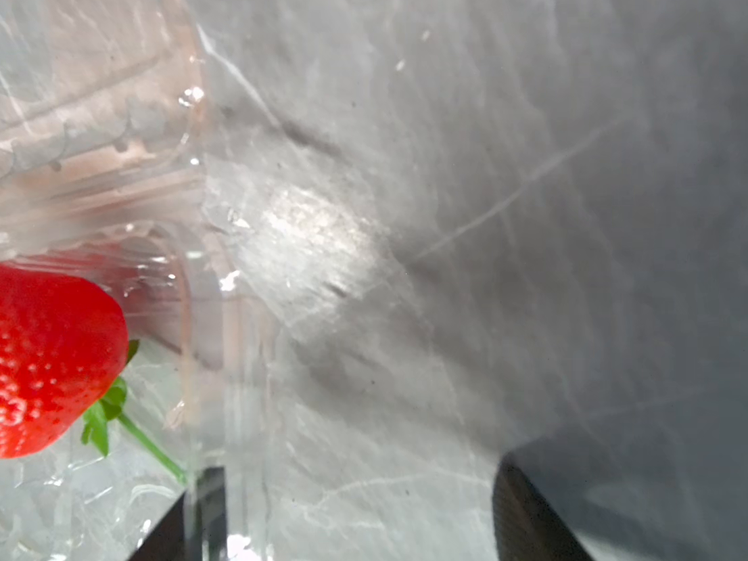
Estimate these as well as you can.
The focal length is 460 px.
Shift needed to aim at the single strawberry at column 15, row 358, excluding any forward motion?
left: 7.5 cm, up: 2.2 cm
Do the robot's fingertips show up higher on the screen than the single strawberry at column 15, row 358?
no
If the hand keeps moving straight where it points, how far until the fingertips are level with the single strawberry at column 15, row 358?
roughly 1.4 cm
